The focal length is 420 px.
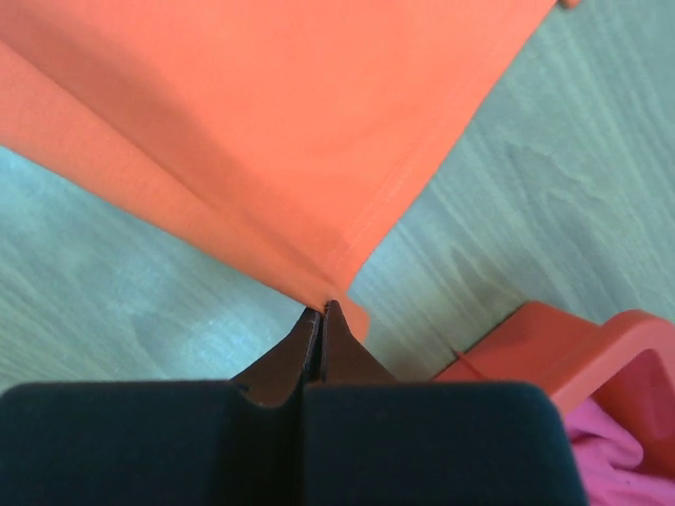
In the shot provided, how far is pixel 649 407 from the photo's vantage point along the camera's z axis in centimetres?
21.9

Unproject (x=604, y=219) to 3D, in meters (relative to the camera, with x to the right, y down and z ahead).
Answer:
(0.161, -0.022, 0.250)

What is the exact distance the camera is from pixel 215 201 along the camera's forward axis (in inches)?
7.49

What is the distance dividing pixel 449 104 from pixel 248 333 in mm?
154

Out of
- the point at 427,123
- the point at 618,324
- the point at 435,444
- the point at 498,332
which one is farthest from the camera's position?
the point at 498,332

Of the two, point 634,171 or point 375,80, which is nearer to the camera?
point 375,80

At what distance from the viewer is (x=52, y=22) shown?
159mm

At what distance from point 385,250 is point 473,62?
0.104 m

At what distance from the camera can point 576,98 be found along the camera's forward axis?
0.225 meters

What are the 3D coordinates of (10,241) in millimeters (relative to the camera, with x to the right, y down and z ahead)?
(-142, -6, 176)

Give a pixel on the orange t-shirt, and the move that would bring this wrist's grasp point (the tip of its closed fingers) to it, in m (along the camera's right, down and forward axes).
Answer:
[264,127], offset (-0.028, -0.078, 0.038)

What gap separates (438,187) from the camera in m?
0.218

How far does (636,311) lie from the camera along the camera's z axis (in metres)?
0.177

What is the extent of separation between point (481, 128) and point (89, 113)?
183 millimetres

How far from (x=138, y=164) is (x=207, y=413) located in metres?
0.162

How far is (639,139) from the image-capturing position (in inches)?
9.52

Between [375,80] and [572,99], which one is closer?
[375,80]

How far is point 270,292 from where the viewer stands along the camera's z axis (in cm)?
21.0
